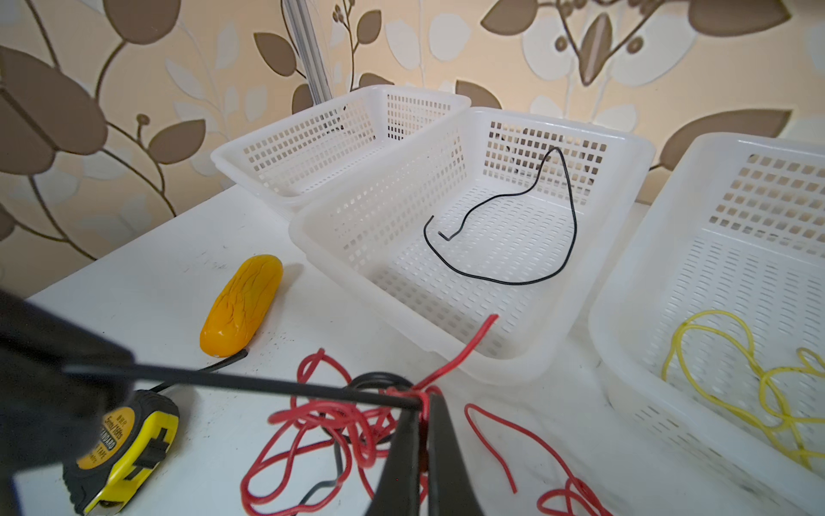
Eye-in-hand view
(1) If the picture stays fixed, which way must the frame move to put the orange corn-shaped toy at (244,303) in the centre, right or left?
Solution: Left.
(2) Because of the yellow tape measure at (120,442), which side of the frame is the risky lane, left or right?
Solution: Left.
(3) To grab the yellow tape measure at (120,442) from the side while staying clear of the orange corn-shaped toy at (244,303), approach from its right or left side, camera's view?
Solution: Left.
